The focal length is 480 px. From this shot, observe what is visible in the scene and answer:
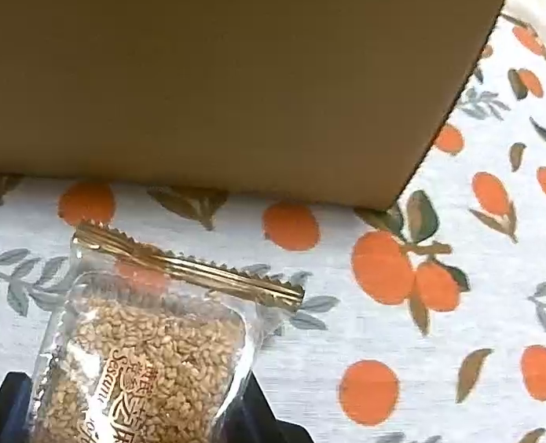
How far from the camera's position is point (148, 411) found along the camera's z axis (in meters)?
0.10

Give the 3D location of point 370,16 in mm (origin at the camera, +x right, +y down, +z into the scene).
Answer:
(26, -48, 106)

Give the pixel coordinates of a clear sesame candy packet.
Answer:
(148, 408)

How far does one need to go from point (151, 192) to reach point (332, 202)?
0.213 feet

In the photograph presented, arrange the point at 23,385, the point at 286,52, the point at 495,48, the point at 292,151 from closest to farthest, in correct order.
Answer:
1. the point at 23,385
2. the point at 286,52
3. the point at 292,151
4. the point at 495,48

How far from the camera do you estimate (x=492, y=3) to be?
3.97 inches

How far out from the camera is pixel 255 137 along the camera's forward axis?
0.14 m

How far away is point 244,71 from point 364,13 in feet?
0.12

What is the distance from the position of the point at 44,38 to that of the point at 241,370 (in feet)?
0.31

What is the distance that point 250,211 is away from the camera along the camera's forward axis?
16.9cm

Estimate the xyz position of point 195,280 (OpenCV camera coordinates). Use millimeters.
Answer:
(-21, 16, 127)

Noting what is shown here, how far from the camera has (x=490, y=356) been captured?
15.9 centimetres

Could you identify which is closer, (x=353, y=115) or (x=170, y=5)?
(x=170, y=5)

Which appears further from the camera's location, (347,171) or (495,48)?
(495,48)

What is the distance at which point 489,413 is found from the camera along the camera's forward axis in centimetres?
14.7

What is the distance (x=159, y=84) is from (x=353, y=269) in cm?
8.8

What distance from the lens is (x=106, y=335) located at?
107 mm

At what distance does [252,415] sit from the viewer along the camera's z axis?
100 mm
